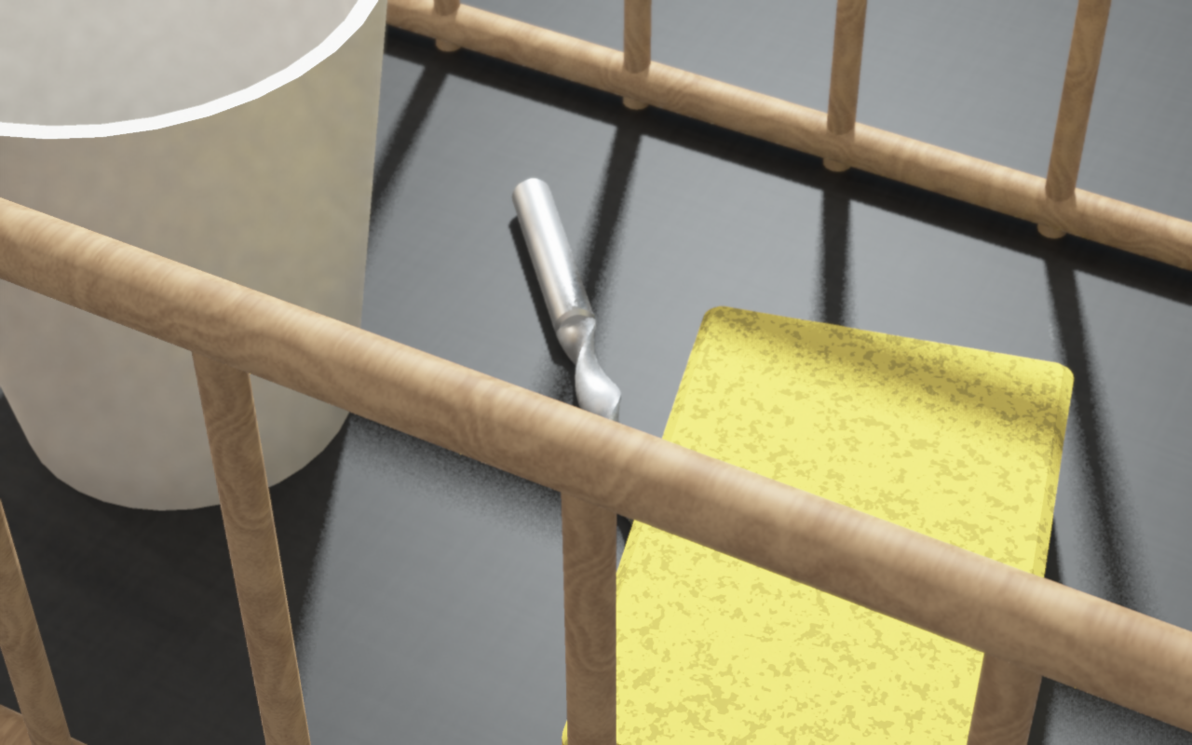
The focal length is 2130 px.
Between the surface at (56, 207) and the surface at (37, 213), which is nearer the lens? That's the surface at (37, 213).
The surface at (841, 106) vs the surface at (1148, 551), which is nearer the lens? The surface at (1148, 551), I think.
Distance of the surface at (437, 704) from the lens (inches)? I'd estimate 14.1 inches.
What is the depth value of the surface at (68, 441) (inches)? About 15.0 inches from the camera.
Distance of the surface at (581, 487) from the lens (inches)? The depth is 8.8 inches.
